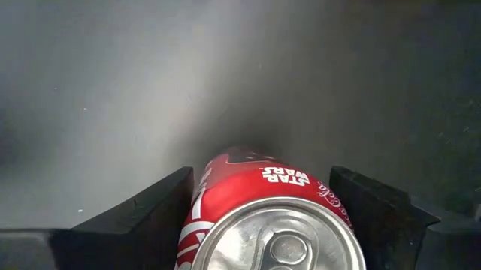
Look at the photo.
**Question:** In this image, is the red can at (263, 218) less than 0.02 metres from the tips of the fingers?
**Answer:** no

